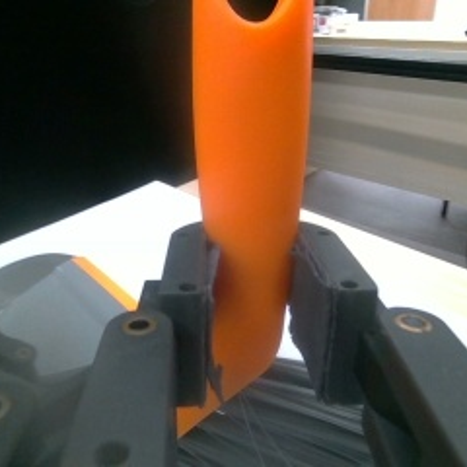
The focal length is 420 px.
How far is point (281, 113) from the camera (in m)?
0.083
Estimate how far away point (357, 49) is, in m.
1.195
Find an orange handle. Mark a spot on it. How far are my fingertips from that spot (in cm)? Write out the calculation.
Where the fingertips would meet: pixel (244, 257), depth ≈ 11.2 cm
Orange handle: pixel (250, 55), depth ≈ 7.8 cm
Forward = object depth − fingertip depth = 7.8 − 11.2 = -3.4 cm
Right of the fingertips ≈ -0.2 cm
Down from the fingertips ≈ -3.9 cm
Total distance = √(forward² + right² + down²) = √((-3.4)² + (-0.2)² + (-3.9)²) = 5.2 cm
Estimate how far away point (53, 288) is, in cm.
41.7
